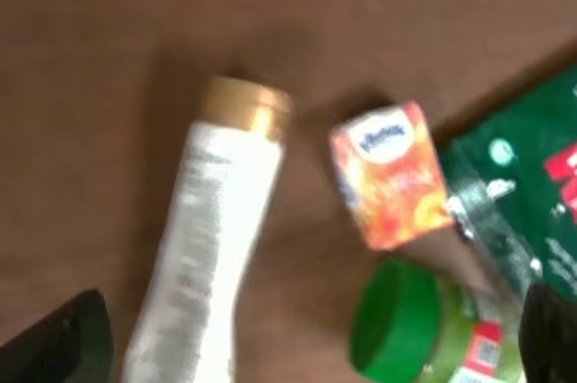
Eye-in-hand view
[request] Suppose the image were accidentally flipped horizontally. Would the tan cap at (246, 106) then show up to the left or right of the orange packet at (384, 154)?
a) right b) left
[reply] a) right
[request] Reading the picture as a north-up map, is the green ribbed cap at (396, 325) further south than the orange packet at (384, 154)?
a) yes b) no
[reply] a) yes
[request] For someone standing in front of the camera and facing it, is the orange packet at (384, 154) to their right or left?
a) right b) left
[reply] b) left
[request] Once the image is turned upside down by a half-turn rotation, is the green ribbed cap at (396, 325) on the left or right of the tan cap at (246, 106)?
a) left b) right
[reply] a) left
